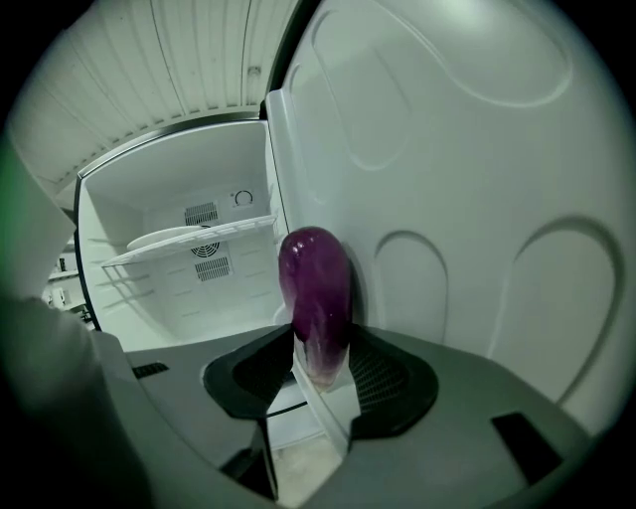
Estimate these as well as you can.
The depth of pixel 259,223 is 25.4 centimeters.
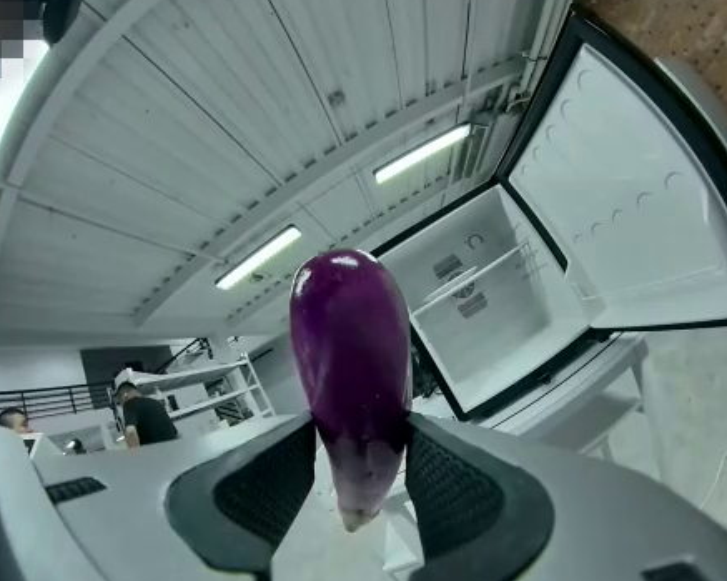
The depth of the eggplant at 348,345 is 8.6 centimeters.
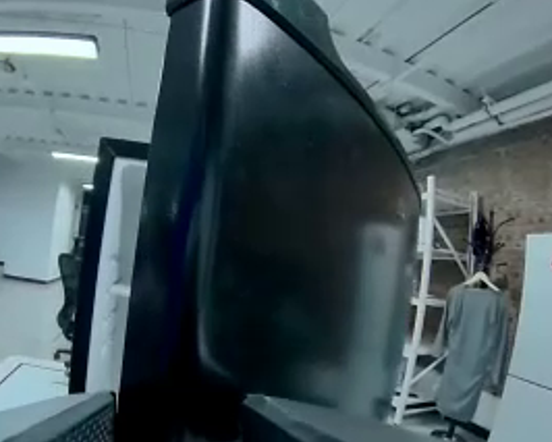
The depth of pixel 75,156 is 404.6 centimeters.
